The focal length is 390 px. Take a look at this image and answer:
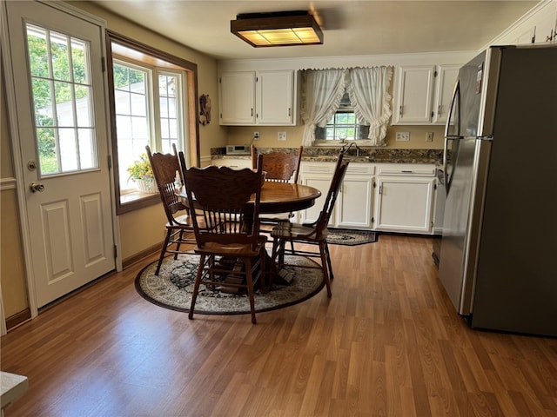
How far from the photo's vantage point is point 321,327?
7.90ft

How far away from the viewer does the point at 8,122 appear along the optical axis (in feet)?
7.32

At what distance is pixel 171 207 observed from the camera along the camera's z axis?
3.21m

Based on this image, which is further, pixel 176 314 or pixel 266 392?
pixel 176 314

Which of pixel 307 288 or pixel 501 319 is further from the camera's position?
pixel 307 288

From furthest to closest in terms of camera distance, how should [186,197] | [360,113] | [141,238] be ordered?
[360,113], [141,238], [186,197]

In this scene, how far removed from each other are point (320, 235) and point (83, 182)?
1809 mm

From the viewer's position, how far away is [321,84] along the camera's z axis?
16.5ft

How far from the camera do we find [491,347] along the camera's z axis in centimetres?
221

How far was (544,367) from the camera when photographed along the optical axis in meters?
2.02

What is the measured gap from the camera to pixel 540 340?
229 cm

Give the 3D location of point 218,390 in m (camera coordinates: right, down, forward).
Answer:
(-0.28, 0.85, 1.80)

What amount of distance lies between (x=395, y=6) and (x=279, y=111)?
7.55 ft

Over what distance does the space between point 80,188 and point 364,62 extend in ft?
11.5

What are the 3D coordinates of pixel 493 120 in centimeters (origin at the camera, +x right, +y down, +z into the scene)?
(121, -50, 217)

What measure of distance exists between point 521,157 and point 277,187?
173cm

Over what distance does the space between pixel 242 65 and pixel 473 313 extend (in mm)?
3976

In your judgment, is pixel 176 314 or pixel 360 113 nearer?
pixel 176 314

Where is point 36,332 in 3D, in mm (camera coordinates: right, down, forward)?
(-1442, 740, 2299)

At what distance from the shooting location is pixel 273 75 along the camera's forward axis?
4.89m

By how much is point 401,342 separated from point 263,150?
3643mm

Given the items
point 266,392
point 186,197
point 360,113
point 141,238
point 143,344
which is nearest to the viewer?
point 266,392

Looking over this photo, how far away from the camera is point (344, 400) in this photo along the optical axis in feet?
5.74
